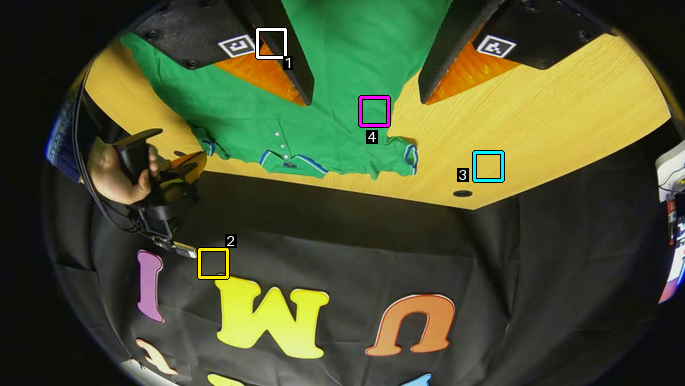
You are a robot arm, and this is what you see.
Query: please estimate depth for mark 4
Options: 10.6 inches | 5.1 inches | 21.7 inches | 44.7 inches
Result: 10.6 inches
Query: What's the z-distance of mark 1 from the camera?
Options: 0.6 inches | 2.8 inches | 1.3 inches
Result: 2.8 inches
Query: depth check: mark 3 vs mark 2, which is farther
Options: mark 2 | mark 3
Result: mark 2
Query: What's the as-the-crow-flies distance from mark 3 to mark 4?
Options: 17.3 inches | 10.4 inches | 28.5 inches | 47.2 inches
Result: 10.4 inches
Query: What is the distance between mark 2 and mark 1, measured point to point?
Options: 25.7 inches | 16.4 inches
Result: 25.7 inches
